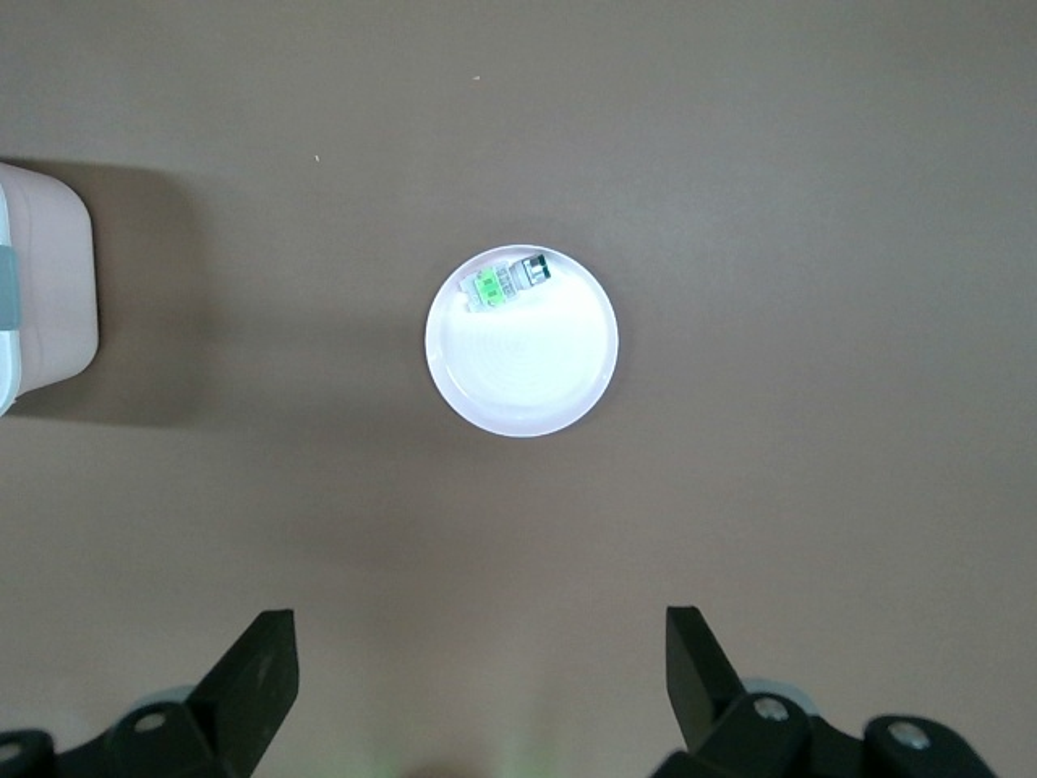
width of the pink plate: 0.188 m
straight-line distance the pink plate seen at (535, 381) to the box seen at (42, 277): 0.442 m
